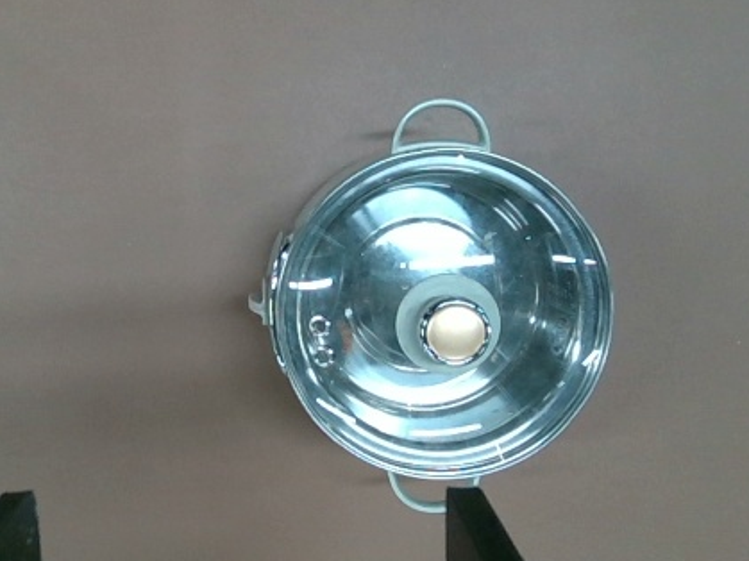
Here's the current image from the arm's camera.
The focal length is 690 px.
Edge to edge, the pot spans 0.247 metres.
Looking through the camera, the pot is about 0.456 metres away.
